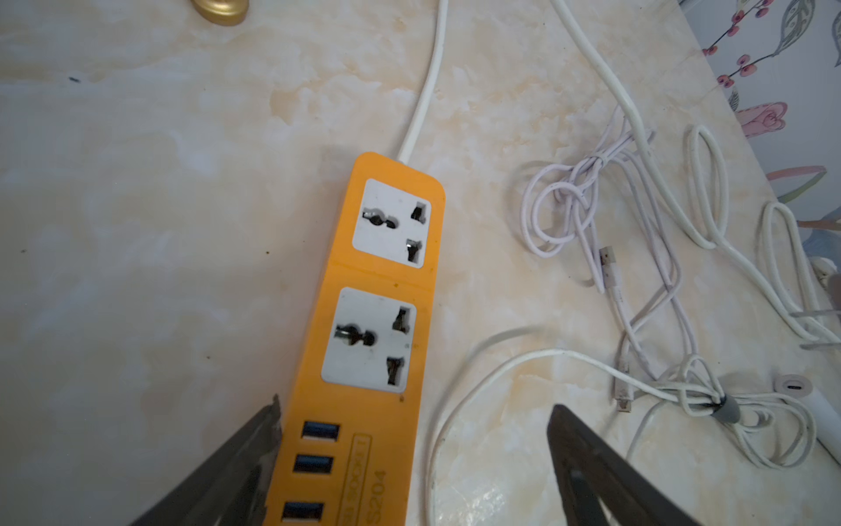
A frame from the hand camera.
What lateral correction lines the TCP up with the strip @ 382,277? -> left by 14 mm
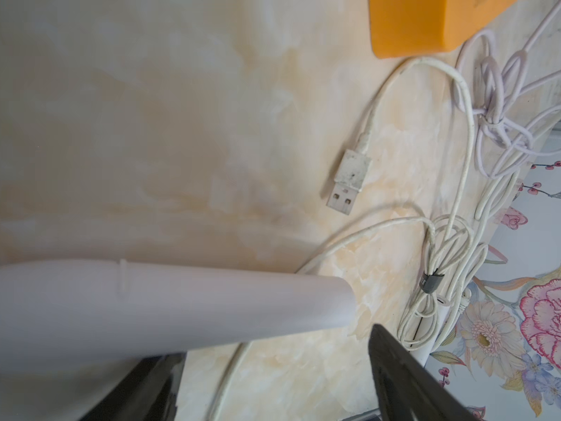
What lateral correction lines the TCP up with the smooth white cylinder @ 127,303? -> left by 39 mm
